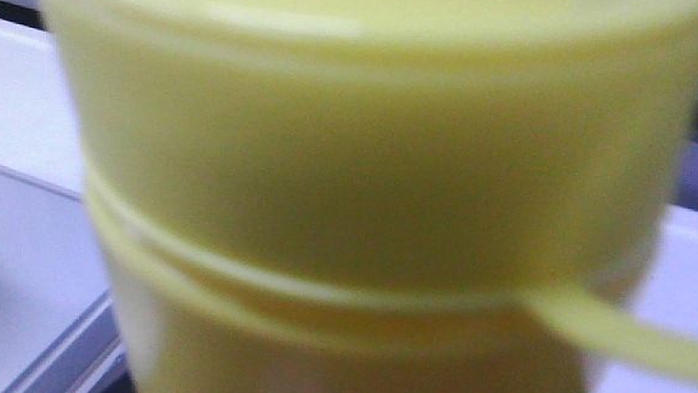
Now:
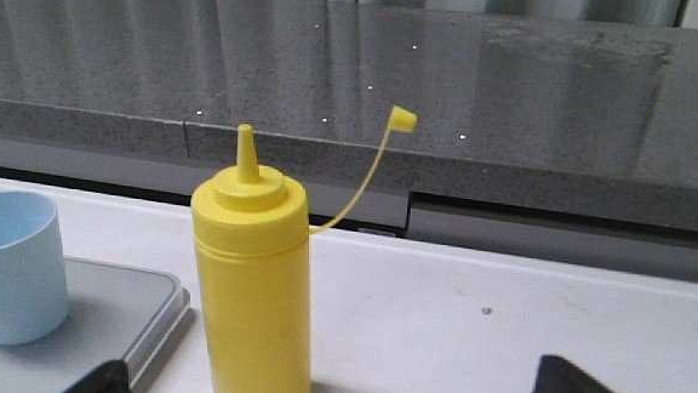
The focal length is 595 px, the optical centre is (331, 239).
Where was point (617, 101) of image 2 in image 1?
out of view
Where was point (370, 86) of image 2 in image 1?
out of view
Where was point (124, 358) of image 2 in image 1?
out of view
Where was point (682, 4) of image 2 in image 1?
out of view
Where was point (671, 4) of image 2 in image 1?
out of view
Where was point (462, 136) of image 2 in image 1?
out of view
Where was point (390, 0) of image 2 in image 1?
out of view
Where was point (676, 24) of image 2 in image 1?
out of view
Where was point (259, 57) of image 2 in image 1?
out of view
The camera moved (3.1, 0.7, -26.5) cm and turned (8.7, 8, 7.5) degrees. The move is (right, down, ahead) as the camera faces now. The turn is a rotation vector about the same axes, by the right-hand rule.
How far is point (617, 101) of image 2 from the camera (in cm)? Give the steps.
Match in image 1: out of view, so can't triangulate
Depth ≈ 65.3 cm
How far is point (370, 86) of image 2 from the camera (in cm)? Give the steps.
Match in image 1: out of view, so can't triangulate
Depth ≈ 68.6 cm
